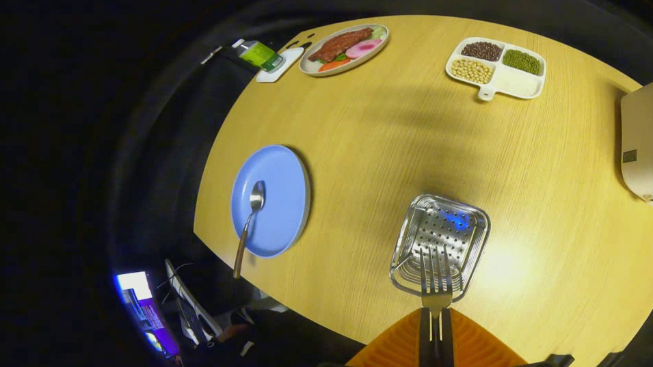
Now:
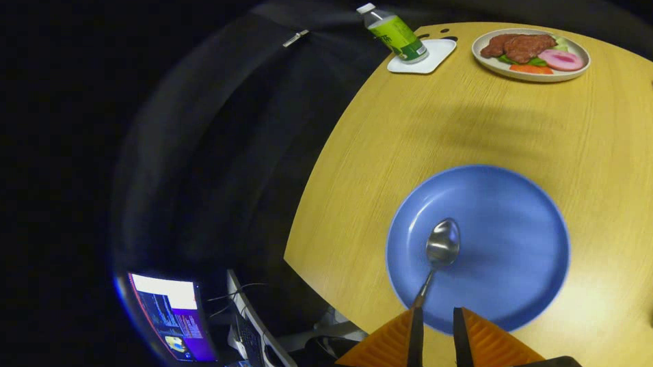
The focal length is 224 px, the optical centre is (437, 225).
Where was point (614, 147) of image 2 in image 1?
[366, 112]
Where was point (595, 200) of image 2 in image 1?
[339, 155]
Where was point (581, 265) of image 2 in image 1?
[327, 202]
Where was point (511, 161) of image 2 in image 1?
[295, 139]
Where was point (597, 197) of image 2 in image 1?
[341, 152]
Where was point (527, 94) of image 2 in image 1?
[321, 86]
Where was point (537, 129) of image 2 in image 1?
[315, 112]
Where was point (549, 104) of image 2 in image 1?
[331, 90]
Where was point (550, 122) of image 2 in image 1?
[325, 105]
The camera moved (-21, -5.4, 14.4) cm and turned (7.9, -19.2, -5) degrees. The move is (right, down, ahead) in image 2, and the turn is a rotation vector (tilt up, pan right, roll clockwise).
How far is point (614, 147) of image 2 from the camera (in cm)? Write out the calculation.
In image 1: (366, 112)
Lens distortion: too large to triangulate
Estimated depth ≈ 20.0 cm
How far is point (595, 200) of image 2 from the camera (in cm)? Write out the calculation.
In image 1: (339, 155)
Lens distortion: too large to triangulate
Estimated depth ≈ 20.8 cm
